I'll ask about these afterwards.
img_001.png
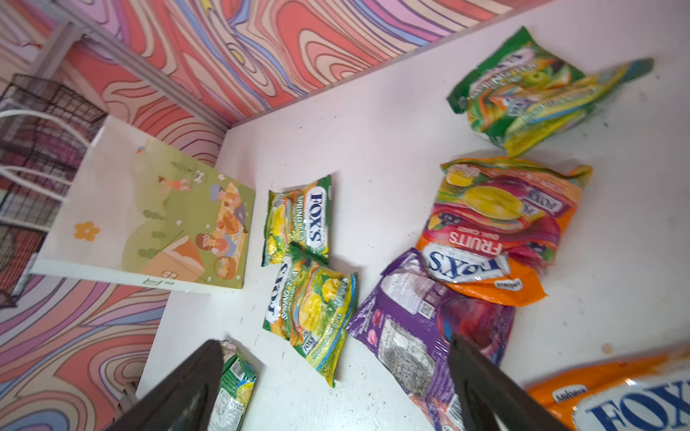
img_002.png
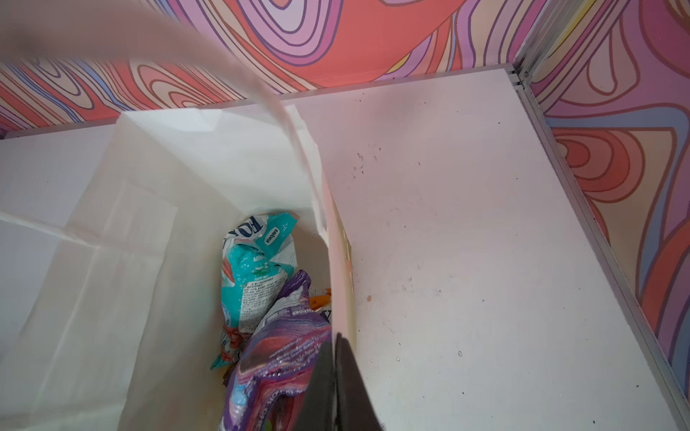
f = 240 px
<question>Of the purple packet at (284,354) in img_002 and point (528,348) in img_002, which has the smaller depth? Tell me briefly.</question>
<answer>Should be the purple packet at (284,354) in img_002.</answer>
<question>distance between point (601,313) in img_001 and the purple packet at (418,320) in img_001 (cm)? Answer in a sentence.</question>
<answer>It's about 14.5cm.</answer>
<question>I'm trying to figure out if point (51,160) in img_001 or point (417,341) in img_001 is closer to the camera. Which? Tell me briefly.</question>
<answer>Looks like point (417,341) in img_001.</answer>
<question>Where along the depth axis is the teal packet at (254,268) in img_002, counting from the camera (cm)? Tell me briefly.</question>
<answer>Roughly 24.6cm from the viewpoint.</answer>
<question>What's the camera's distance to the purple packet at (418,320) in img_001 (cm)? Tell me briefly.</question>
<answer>22.9cm or so.</answer>
